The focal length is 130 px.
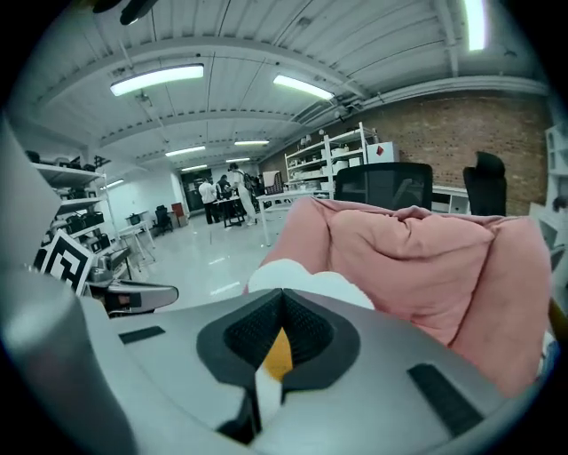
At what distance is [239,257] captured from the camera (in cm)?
185.6

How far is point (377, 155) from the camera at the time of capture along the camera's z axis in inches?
80.11

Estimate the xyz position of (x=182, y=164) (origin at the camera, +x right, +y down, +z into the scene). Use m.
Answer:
(-4.380, -2.523, 4.614)

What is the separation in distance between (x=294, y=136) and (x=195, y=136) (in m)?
3.40

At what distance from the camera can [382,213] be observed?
0.885ft

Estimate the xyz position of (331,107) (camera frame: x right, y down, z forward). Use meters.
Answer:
(1.068, -2.658, 2.401)

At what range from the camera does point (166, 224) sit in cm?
400.2

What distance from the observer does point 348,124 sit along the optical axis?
9.159 feet

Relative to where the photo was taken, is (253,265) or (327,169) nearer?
(253,265)

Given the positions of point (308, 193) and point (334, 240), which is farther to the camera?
point (308, 193)

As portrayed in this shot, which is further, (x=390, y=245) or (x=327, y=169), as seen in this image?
(x=327, y=169)

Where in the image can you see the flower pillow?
(307, 283)

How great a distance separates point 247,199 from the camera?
3112 millimetres

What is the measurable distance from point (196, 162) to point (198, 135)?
6.881ft

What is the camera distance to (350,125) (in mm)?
2761

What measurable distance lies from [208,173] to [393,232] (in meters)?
6.65

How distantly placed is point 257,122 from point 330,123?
2096 mm

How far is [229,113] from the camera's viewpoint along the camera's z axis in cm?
244.7
